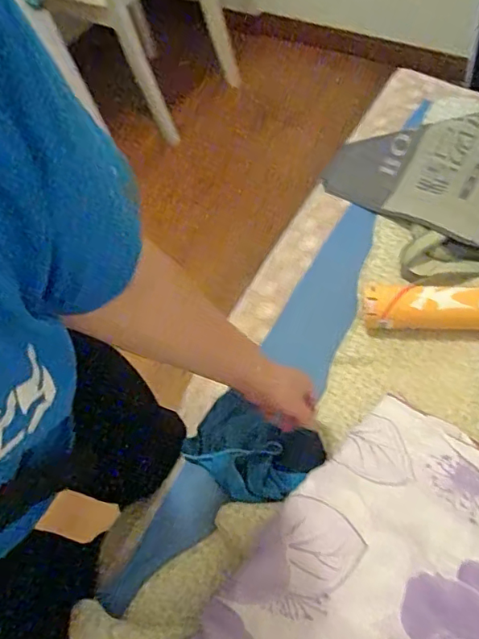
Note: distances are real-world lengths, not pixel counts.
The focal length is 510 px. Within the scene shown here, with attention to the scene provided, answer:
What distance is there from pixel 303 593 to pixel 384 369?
36.0 cm

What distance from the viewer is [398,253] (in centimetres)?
89.6

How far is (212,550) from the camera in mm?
630

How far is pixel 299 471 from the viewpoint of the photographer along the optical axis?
25.99 inches

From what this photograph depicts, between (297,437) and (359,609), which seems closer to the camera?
(359,609)

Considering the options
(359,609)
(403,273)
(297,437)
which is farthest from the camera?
(403,273)

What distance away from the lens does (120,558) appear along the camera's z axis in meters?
0.682

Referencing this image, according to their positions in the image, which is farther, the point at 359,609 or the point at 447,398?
the point at 447,398

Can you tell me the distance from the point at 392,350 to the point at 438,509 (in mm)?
281

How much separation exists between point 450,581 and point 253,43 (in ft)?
6.435

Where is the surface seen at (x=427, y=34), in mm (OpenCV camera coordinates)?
(655, -942, 1752)

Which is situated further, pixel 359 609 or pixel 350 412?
pixel 350 412

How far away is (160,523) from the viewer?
2.274 feet

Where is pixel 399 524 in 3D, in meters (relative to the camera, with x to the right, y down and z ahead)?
(0.192, 0.247, 0.555)

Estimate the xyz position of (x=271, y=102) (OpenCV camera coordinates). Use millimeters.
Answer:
(144, -744, 1927)

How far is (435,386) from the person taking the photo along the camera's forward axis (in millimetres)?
732

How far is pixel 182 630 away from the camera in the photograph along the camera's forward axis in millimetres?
578

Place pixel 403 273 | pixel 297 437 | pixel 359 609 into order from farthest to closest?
pixel 403 273 → pixel 297 437 → pixel 359 609

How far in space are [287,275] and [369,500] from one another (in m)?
0.463

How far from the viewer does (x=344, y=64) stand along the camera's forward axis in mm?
1944

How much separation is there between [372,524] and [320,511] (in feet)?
0.214

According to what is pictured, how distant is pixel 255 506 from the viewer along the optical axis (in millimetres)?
626

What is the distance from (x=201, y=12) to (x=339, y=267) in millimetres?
1156
